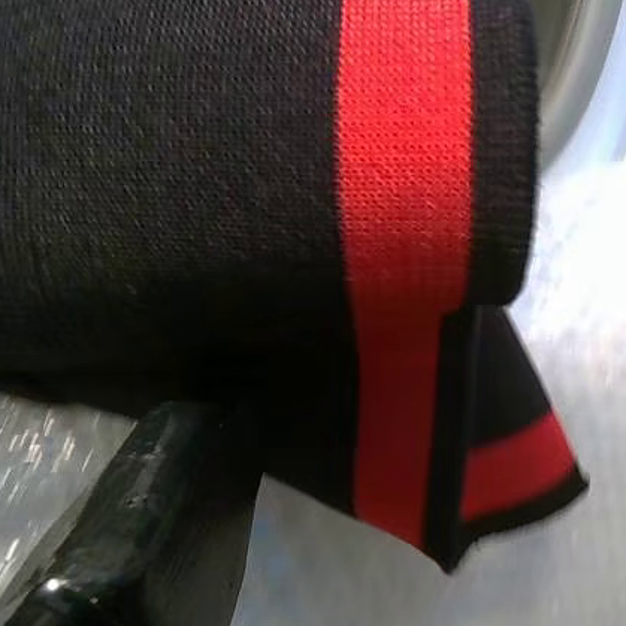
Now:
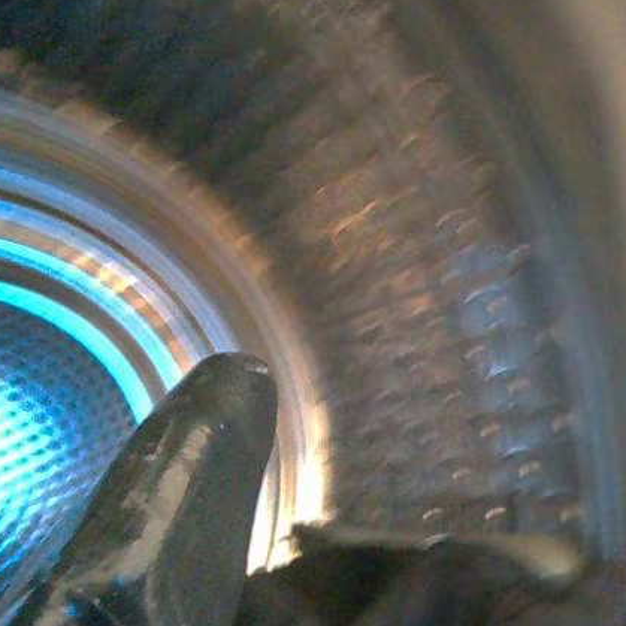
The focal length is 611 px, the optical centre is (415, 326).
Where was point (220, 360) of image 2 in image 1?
on the gripper
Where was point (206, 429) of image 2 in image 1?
on the gripper
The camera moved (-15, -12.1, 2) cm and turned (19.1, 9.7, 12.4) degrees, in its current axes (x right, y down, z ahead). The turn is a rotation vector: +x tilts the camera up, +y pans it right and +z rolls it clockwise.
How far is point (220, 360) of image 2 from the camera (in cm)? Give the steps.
In image 1: it moves with the camera, so can't triangulate
Depth by eye ≈ 9.1 cm
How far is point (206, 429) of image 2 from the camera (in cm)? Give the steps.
In image 1: it moves with the camera, so can't triangulate
Depth by eye ≈ 7.2 cm
